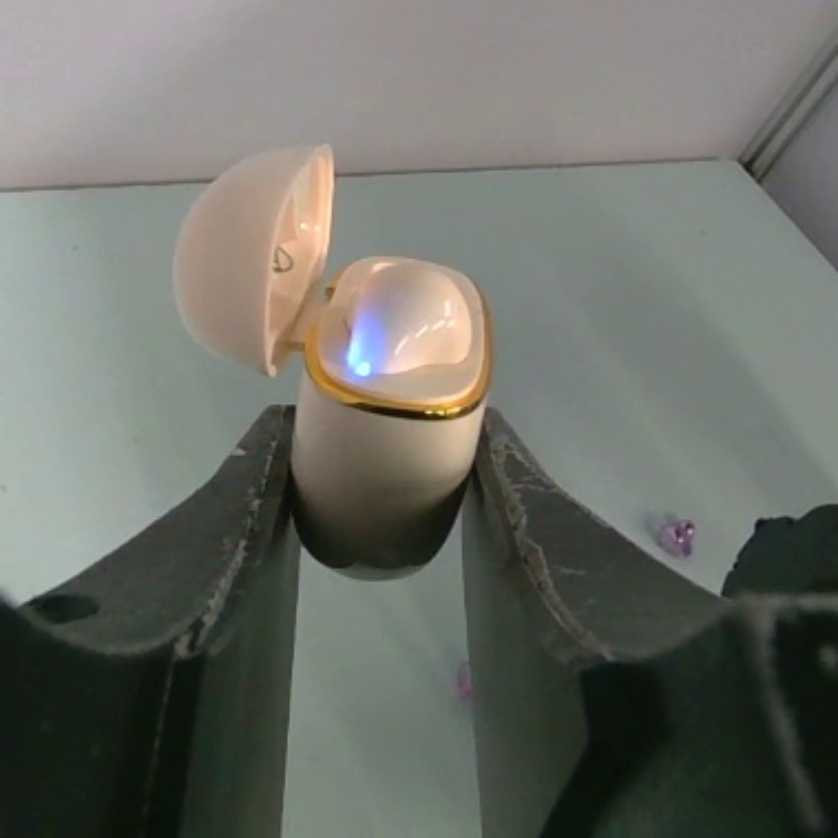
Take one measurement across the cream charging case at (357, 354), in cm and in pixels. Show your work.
Actual size ≈ 5.1 cm
Edges: (252, 158), (450, 526)
Size in the image = √((450 − 252)² + (526 − 158)²) = 418 px
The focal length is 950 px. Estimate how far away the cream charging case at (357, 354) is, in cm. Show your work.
Distance from the camera = focal length × actual size ÷ size in the image = 950 × 5.1 ÷ 418 = 11.6 cm
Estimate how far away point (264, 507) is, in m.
0.102
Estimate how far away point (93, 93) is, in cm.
61.9
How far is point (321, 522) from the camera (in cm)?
11.5
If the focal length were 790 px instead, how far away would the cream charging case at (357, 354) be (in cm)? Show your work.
Distance from the camera = focal length × actual size ÷ size in the image = 790 × 5.1 ÷ 418 = 9.6 cm
